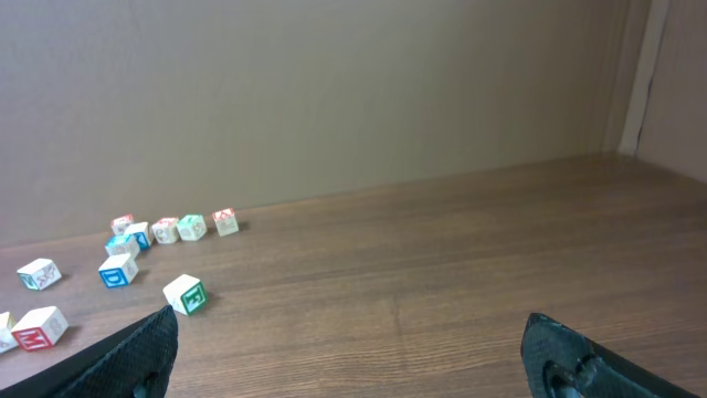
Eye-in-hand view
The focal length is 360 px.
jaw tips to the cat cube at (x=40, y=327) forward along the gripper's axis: 20.5 cm
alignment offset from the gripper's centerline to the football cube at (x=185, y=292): 18.2 cm to the left, 18.4 cm down
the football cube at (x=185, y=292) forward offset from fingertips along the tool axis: 23.8 cm
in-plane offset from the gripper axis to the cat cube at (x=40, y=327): 32.3 cm to the left, 20.5 cm down
